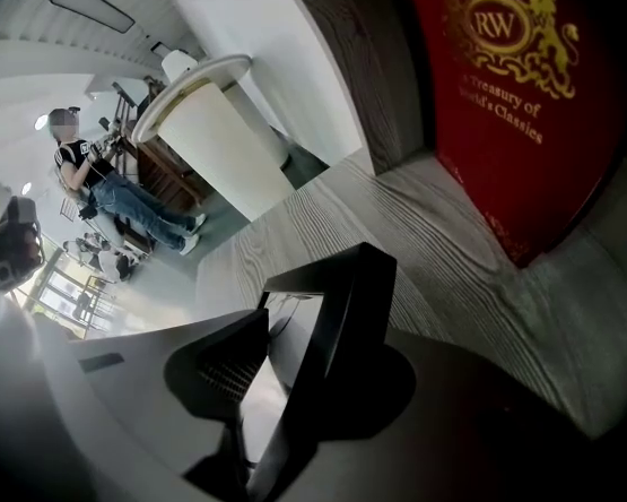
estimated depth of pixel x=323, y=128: 58.1 centimeters.
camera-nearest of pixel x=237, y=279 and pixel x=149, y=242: Pixel x=237, y=279.
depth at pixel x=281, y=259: 20.5 centimeters.
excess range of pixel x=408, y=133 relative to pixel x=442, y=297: 5.1 centimeters.
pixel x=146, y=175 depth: 193.3 centimeters.
